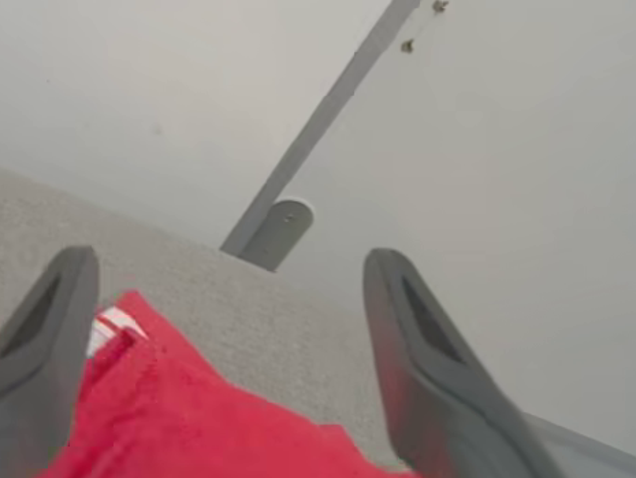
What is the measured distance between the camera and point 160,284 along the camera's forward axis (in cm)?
36.6

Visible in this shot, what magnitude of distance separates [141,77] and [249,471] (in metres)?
0.294

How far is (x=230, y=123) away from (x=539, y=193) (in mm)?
320

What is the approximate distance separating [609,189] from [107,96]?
47.1 centimetres

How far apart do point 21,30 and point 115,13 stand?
6.8 cm

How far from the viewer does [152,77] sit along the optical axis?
46.7cm

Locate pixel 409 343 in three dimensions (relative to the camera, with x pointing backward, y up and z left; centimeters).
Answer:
(-9.1, -1.3, -1.1)

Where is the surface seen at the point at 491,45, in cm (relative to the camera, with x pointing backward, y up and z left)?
(-55.4, 15.6, -13.9)

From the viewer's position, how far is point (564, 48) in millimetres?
563

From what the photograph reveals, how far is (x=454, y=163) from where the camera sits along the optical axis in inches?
25.09

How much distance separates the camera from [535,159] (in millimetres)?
640

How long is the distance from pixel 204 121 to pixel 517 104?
273 millimetres

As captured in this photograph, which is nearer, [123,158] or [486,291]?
[123,158]

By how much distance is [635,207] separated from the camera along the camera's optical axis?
0.693 metres

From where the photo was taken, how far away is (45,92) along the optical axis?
1.530ft

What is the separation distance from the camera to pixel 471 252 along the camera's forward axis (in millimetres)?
723

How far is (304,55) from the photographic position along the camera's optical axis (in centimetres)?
47.0

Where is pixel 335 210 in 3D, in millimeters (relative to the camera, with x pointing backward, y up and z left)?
(-666, 28, -16)

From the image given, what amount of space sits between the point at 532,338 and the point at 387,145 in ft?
1.118

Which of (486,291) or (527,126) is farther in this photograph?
(486,291)
